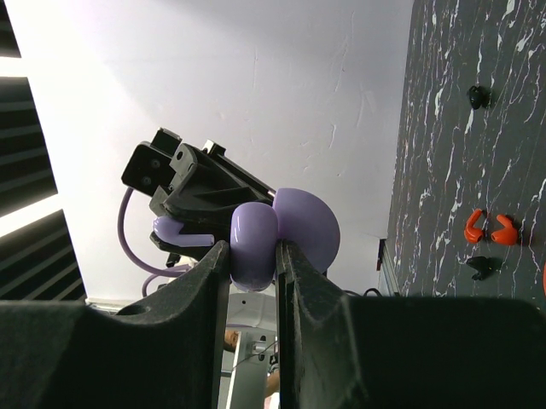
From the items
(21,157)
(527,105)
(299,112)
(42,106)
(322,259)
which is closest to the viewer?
(322,259)

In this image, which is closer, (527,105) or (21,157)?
(527,105)

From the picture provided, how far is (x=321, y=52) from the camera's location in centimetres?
71.8

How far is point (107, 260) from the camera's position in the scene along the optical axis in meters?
1.048

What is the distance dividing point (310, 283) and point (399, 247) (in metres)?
0.629

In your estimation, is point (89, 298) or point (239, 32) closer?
point (239, 32)

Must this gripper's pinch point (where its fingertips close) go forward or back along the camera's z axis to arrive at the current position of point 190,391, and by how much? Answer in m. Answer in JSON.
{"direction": "back", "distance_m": 0.078}

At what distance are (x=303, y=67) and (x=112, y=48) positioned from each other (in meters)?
0.457

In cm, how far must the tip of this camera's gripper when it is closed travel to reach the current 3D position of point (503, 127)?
25.8

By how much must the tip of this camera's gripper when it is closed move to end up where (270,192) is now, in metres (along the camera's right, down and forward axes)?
(0.006, -0.028, 0.100)

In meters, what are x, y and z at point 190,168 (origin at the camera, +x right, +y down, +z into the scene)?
(-0.059, -0.028, 0.239)

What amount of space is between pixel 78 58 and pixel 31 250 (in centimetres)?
181.3

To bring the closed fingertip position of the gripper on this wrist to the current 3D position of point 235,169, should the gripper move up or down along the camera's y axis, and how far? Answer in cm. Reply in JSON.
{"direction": "up", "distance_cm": 4.7}

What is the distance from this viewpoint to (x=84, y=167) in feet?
3.050

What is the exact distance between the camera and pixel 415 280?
1.794ft

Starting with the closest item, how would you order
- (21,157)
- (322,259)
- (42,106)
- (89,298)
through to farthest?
(322,259), (42,106), (89,298), (21,157)

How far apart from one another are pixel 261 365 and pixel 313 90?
92.5 cm

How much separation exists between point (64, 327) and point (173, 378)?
3.5cm

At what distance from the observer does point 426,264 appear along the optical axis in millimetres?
486

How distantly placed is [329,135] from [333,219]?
2.183ft

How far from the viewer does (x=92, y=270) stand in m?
1.076

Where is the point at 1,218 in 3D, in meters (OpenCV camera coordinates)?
(-1.478, 0.059, 1.801)

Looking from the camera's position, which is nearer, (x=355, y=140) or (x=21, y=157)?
(x=355, y=140)

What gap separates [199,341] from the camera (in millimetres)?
72

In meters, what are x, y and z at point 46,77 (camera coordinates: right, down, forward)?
(-0.579, -0.331, 0.845)

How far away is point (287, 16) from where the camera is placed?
70.2 centimetres

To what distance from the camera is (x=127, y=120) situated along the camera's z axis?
853 mm
